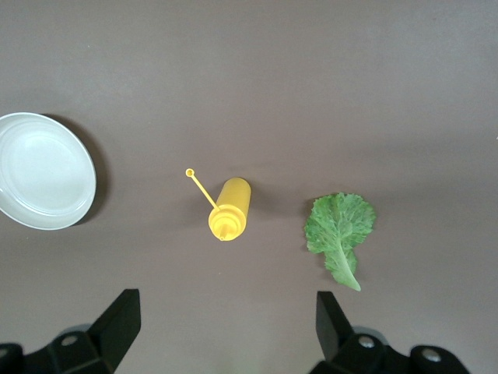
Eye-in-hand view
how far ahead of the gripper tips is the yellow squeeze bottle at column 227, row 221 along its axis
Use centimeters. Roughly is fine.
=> About 20 cm
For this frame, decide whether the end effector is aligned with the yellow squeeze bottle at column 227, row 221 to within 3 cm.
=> Yes
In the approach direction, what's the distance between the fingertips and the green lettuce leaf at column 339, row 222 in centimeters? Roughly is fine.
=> About 32 cm
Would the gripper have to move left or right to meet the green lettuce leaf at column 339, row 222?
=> Right
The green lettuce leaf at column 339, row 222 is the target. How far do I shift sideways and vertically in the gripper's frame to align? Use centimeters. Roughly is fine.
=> 16 cm to the right; 3 cm down
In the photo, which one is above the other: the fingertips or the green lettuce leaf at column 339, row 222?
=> The green lettuce leaf at column 339, row 222
